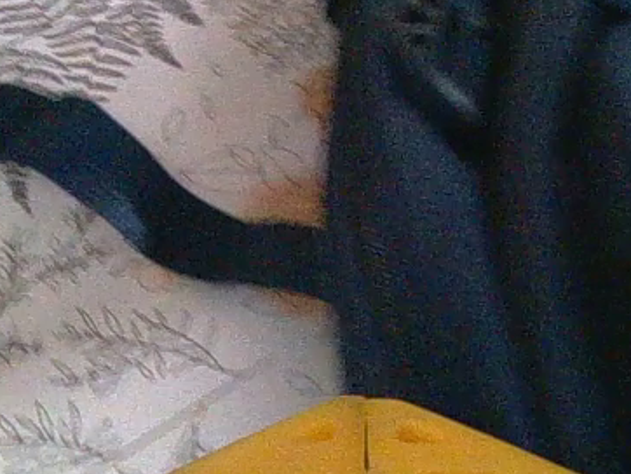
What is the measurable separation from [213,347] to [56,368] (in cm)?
4.2

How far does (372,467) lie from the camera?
0.07 m

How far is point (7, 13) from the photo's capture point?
217 mm

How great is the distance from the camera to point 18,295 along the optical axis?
193mm

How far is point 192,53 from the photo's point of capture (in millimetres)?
230

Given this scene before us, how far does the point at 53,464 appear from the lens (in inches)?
7.20

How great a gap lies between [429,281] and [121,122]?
127 mm

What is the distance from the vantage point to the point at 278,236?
0.21 m

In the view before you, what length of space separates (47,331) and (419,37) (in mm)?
127

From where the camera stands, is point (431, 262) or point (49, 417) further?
point (49, 417)

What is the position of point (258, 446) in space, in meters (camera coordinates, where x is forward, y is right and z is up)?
(0.079, -0.006, -0.024)

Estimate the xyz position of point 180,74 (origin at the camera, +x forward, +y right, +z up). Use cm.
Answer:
(22.6, -4.5, 5.5)

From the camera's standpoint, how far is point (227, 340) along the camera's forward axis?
204 mm

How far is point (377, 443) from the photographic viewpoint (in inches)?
3.09

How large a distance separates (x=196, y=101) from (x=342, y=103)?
83mm

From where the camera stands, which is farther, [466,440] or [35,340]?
[35,340]

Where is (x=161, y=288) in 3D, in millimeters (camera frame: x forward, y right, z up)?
(203, -45, -15)

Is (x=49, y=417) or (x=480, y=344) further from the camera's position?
(x=49, y=417)

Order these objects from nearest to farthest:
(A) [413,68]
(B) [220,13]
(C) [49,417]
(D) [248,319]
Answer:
(A) [413,68] → (C) [49,417] → (D) [248,319] → (B) [220,13]

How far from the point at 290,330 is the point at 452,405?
9.1 centimetres

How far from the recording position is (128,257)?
0.669ft

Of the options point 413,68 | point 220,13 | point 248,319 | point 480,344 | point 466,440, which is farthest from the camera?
point 220,13

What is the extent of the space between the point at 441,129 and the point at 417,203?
0.88 inches
